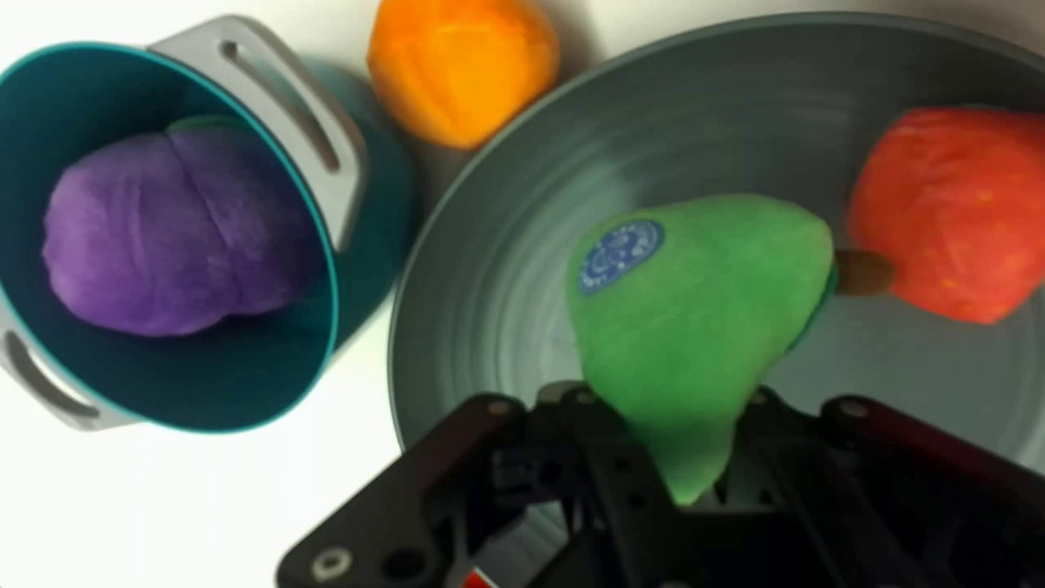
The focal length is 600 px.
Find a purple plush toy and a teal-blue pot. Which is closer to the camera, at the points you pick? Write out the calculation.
Purple plush toy: at (172, 238), depth ~ 17.7 cm
Teal-blue pot: at (221, 375), depth ~ 20.8 cm
Compare the depths: 17.7 < 20.8
Answer: purple plush toy
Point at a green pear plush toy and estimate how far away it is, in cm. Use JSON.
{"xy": [695, 270], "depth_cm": 12.9}
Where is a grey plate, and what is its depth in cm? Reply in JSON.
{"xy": [482, 319], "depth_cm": 23.2}
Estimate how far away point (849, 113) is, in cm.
17.5
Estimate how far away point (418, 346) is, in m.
0.224
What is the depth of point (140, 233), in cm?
17.3
